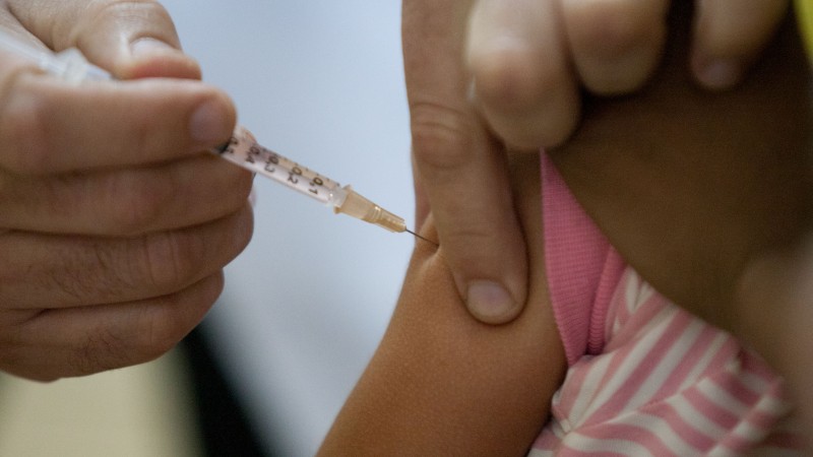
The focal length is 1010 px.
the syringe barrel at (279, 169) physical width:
6 mm
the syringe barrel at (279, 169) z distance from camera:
229 mm
